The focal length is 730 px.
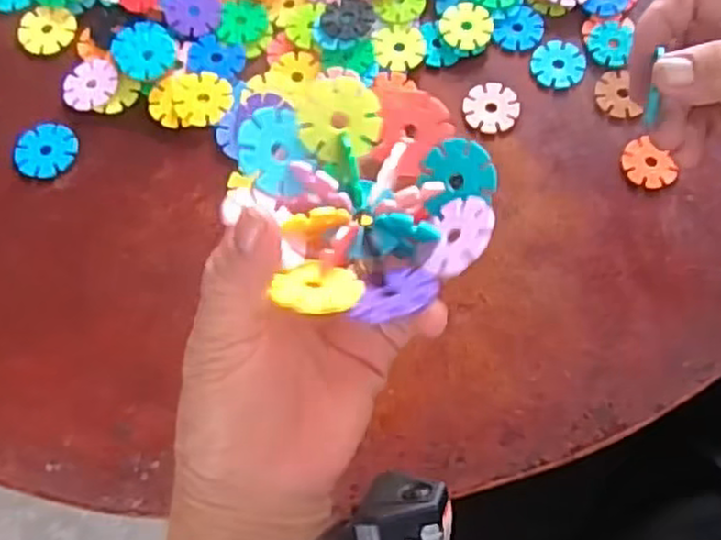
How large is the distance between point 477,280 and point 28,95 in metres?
0.278

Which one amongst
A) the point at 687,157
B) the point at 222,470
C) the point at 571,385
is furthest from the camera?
the point at 571,385

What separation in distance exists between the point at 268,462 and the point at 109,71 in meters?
0.279

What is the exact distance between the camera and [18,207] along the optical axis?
431mm

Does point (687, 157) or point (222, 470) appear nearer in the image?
point (222, 470)

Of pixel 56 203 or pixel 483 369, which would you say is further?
pixel 56 203

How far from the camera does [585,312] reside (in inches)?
14.49

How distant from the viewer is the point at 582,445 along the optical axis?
1.130 ft

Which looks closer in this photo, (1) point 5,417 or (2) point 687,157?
(2) point 687,157

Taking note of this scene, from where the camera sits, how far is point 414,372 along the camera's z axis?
368 millimetres

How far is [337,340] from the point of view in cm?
29.1

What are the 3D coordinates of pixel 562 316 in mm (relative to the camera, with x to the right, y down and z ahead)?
(106, 25, 369)

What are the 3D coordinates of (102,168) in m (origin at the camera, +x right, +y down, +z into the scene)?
(-0.138, -0.057, 0.435)

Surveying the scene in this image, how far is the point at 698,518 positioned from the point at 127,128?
37.2cm

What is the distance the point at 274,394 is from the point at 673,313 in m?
0.218

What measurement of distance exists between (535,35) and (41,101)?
28.5 cm

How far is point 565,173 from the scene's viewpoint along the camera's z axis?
39.3 centimetres

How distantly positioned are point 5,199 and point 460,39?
0.263 m

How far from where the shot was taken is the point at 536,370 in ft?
1.185

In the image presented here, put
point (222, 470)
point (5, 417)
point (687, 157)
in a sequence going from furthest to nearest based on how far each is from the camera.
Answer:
point (5, 417) > point (687, 157) > point (222, 470)

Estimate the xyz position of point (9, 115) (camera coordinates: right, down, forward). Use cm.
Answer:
(-19.2, -8.8, 45.3)

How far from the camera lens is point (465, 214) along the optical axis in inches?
10.30

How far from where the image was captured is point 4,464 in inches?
15.18
